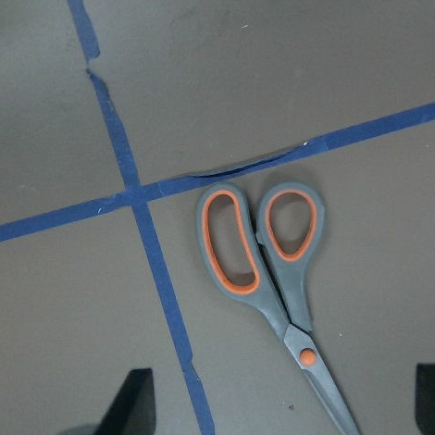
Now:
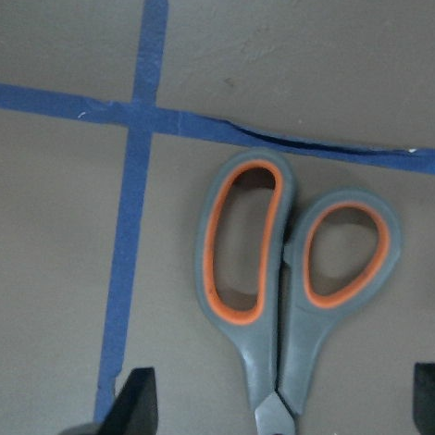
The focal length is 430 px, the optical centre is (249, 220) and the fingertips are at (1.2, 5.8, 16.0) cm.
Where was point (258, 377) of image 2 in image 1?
[276, 319]
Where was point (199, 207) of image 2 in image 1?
[195, 234]
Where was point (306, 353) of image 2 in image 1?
[297, 291]
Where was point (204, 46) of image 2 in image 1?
[154, 137]
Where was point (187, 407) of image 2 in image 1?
[243, 359]
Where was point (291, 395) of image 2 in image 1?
[300, 321]
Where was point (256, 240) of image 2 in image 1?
[237, 238]
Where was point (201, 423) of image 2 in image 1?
[256, 364]
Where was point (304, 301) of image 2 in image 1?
[281, 261]
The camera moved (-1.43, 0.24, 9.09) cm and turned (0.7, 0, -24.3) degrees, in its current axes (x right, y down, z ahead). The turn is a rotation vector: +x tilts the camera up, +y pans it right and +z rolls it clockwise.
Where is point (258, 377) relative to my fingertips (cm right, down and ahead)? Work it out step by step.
In image 1: (276, 319)
Lens distortion: small
With the camera's turn undone = (276, 319) rotated by (-0.7, 0, 24.3) degrees = (232, 327)
Disparity in y = 327 - 377 = -50 px
Pixels from centre = 327 - 220 = 107 px
Depth = (focal length * move down - pixels from centre * move ahead) / disparity = (430 * 0.24 - 107 * 9.09) / (-50) = (103.2 - 972.63) / (-50) = -869.43 / (-50) = 17.4 cm
Right of the camera = (x - centre x) * depth / focal length = (258 - 249) * 17.4 / 430 = 0.4 cm
Down from the camera = (y - centre y) * depth / focal length = (377 - 220) * 17.4 / 430 = 6.4 cm
Offset = (right, down, depth) - fingertips = (0.4, 6.4, 17.4) - (1.2, 5.8, 16.0) = (-0.8, 0.6, 1.4) cm
Would closing now pinch that exact spot? maybe
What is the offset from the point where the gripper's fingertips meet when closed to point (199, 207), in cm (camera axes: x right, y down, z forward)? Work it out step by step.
In image 1: (195, 234)
Lens distortion: small
With the camera's turn undone = (195, 234) rotated by (-0.7, 0, 24.3) degrees = (193, 216)
Disparity in y = 216 - 207 = 9 px, too small to triangulate
Estimated depth ~ 17.5 cm
Right of the camera = (x - centre x) * depth / focal length = (199 - 249) * 17.5 / 430 = -2.0 cm
Down from the camera = (y - centre y) * depth / focal length = (207 - 220) * 17.5 / 430 = -0.5 cm
Offset = (right, down, depth) - fingertips = (-2.0, -0.5, 17.5) - (1.2, 5.8, 16.0) = (-3.2, -6.3, 1.5) cm
Would closing now pinch that exact spot? no
